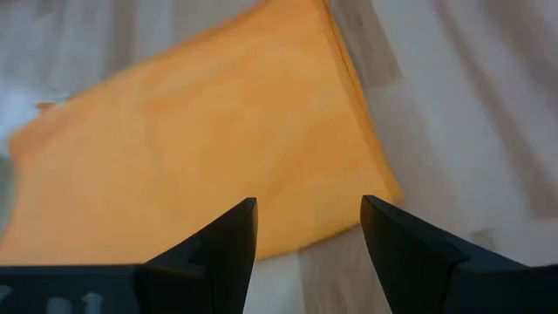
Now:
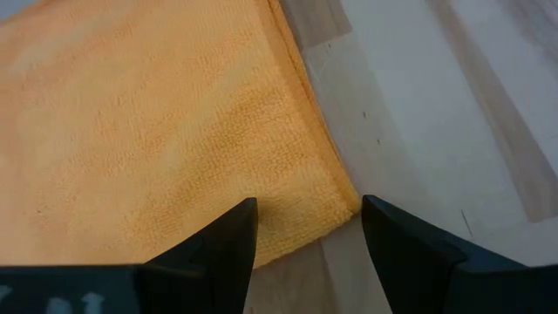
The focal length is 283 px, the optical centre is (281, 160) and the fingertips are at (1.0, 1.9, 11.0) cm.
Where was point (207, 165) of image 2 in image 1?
[294, 167]
